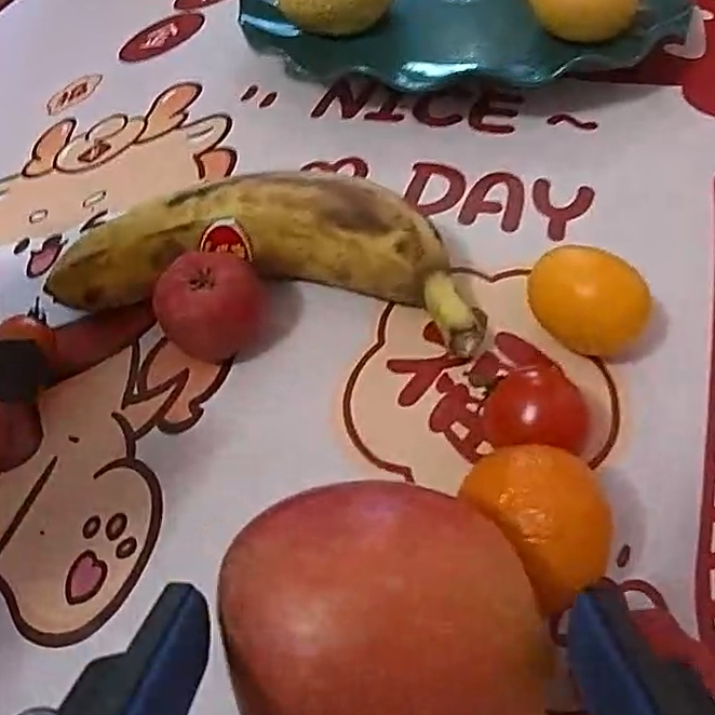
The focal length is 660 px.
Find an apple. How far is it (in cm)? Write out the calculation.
Pixel: (208, 304)
Edge pixels: (173, 341), (250, 265)
Span in the image = √((250 − 173)² + (341 − 265)²) = 108 px
Physical span ≈ 3.3 cm
Depth = focal length × physical span / span in the image = 660 × 3.3 / 108 = 20.2 cm
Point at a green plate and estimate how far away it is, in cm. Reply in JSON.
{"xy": [460, 21], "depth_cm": 29.1}
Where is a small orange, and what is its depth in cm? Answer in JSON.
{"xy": [587, 294], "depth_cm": 17.3}
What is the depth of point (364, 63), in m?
0.277
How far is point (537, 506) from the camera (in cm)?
13.6
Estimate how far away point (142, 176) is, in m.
0.271
